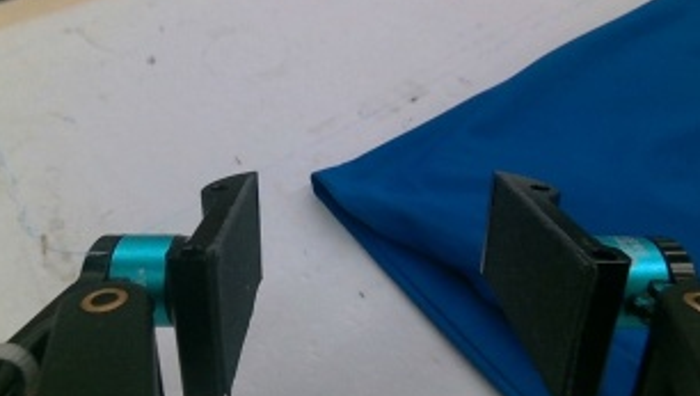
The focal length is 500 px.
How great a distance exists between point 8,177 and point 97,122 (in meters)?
0.048

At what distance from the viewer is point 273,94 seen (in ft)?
0.852

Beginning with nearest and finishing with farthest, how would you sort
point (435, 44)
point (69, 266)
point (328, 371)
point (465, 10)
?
point (328, 371) → point (69, 266) → point (435, 44) → point (465, 10)

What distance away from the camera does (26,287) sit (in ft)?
0.605

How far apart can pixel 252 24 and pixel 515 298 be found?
0.259 m

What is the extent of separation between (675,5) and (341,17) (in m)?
0.195

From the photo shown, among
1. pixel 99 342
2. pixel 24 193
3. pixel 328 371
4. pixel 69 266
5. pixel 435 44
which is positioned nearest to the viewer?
pixel 99 342

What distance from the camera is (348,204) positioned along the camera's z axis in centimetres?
20.5

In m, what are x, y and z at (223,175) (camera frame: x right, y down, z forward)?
(-0.058, -0.010, 0.222)

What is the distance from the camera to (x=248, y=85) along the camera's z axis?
0.871 feet

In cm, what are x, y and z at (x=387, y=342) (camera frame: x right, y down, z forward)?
(1.3, 5.0, 17.3)

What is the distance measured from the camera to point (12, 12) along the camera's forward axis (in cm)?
31.6

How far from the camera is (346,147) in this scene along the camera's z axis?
23.5 cm

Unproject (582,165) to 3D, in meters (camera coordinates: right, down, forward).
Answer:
(0.102, -0.014, 0.223)

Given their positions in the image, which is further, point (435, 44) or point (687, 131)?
point (435, 44)

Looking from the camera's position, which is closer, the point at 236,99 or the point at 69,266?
the point at 69,266

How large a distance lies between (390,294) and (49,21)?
281 mm

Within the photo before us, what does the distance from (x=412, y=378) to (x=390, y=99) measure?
14.5cm

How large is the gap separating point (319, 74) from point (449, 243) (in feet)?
0.429

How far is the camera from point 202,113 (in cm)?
25.1

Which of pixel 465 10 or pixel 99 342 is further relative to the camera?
pixel 465 10

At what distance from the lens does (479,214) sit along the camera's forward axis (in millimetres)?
203

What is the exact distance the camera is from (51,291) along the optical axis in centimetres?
18.3
